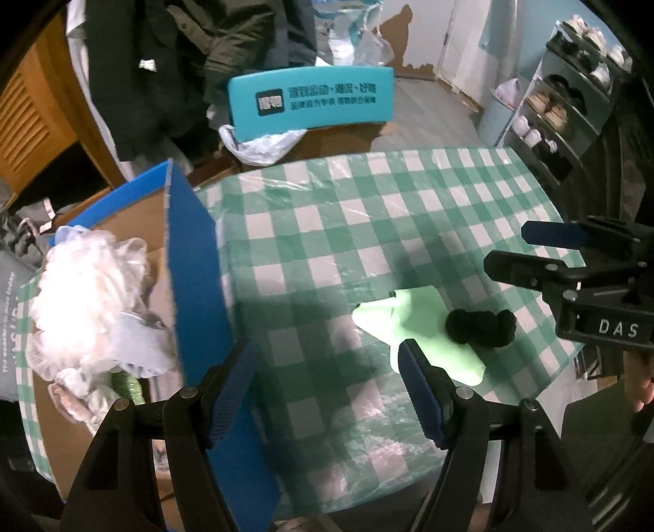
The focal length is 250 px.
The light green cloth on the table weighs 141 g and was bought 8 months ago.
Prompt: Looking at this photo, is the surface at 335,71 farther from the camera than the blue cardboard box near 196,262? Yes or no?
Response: yes

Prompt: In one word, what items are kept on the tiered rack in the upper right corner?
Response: Shoes

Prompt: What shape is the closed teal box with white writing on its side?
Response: It is a rectangular block shape.

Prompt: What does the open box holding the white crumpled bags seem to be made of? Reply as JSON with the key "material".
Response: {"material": "cardboard"}

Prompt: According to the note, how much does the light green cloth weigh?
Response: The light green cloth weighs 141 g.

